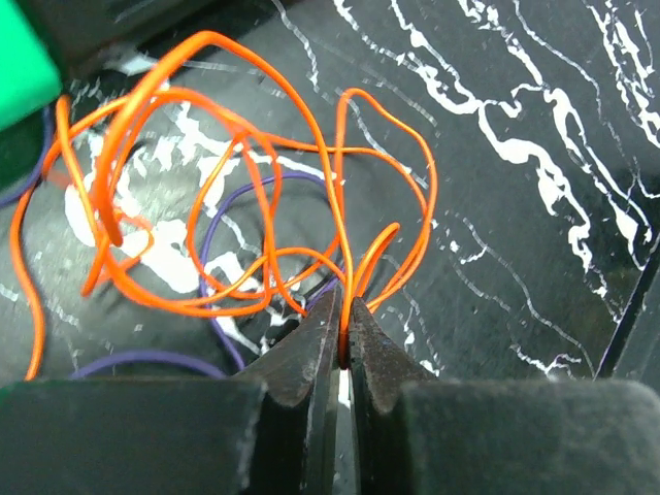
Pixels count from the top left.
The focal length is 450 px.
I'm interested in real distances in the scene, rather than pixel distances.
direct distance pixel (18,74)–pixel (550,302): 213 mm
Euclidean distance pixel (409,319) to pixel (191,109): 109 mm
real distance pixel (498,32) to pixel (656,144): 132 mm
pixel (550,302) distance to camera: 206 mm
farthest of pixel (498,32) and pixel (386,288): Pixel (498,32)
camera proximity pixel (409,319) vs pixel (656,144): Pixel (409,319)
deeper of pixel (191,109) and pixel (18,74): Pixel (191,109)
